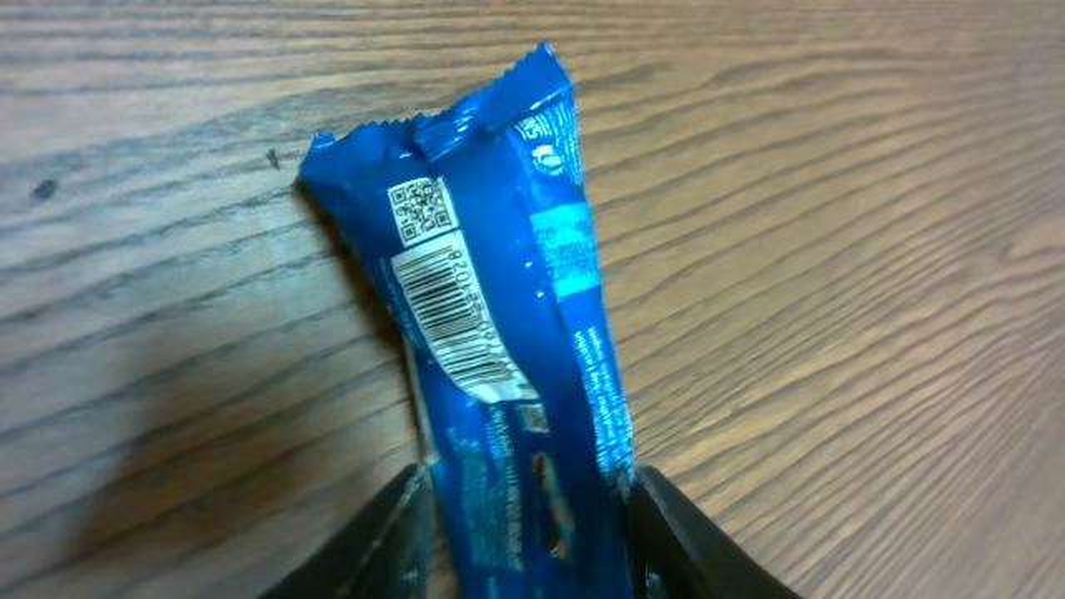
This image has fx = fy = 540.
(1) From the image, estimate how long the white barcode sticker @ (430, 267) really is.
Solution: about 3.4 centimetres
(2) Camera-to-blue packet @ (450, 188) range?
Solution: about 9.9 centimetres
